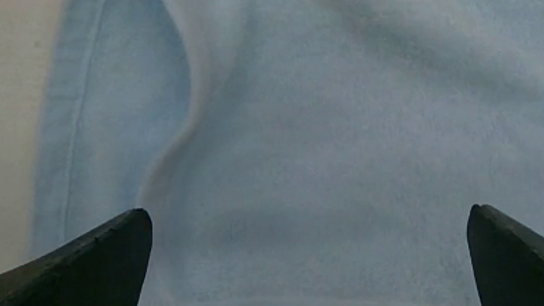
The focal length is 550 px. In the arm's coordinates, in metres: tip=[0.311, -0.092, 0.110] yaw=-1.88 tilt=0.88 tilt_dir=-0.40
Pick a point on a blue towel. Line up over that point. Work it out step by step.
Blue towel: at (308, 106)
Spot straight below the gripper: (294, 186)
Offset right in the image ≈ 0.006 m
Offset up in the image ≈ 0.035 m
Image right, in the arm's axes = (cos(yaw), sin(yaw)) = (cos(-1.88), sin(-1.88)) = (-0.304, -0.953)
Image up, in the arm's axes = (-sin(yaw), cos(yaw)) = (0.953, -0.304)
Move = offset right × image right + offset up × image up = 0.006 × (-0.304, -0.953) + 0.035 × (0.953, -0.304) = (0.032, -0.016) m
Goal = tip + move = (0.311, -0.092) + (0.032, -0.016) = (0.343, -0.108) m
Length of the move = √(0.032² + (-0.016)²) = 0.036 m
Lined up before the move (within 0.02 m)? 0.036 ≥ 0.02, so no
